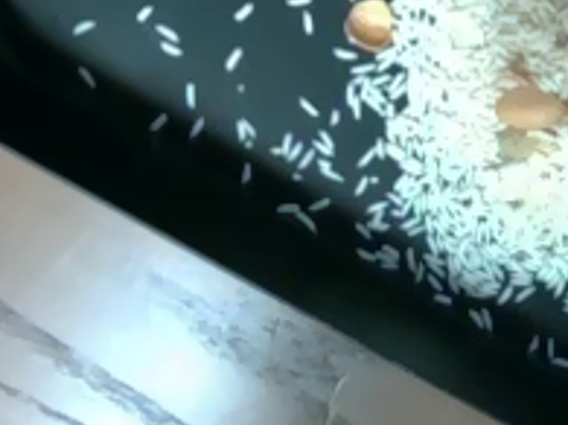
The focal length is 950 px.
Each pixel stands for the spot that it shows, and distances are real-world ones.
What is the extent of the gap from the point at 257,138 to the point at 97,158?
0.042 metres

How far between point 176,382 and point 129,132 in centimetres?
7.6

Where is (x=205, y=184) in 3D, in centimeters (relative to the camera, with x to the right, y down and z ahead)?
(-2.0, -0.8, 27.5)

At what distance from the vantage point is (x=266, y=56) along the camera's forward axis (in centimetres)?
26.7

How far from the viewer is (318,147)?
10.64 inches

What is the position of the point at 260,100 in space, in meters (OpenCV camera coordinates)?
(-0.005, -0.031, 0.270)

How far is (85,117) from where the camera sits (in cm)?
27.4

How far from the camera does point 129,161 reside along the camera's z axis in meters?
0.272

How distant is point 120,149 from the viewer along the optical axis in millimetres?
273

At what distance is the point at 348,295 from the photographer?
26.7 cm

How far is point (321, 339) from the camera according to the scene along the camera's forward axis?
28.6 cm

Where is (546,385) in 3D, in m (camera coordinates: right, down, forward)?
(0.078, 0.052, 0.273)

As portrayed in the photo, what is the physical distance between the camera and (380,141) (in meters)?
0.268

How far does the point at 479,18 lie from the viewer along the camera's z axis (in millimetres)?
255
